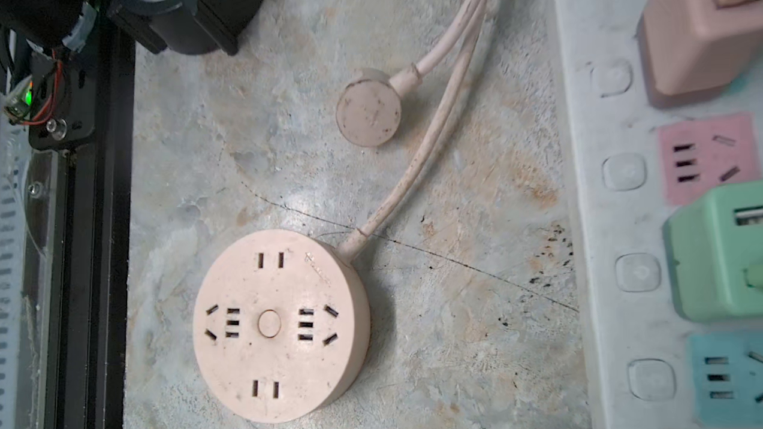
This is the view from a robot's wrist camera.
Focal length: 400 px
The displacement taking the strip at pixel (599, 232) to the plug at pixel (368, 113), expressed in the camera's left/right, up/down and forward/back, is 0.101 meters to the left, 0.065 meters up and 0.041 meters forward.
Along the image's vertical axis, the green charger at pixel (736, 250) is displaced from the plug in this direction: down.
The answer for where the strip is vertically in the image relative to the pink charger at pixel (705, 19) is down.
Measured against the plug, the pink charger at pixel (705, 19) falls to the right in the image.
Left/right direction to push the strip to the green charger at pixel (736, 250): right.
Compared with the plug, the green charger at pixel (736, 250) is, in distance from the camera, closer.
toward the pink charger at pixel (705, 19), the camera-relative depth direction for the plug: closer
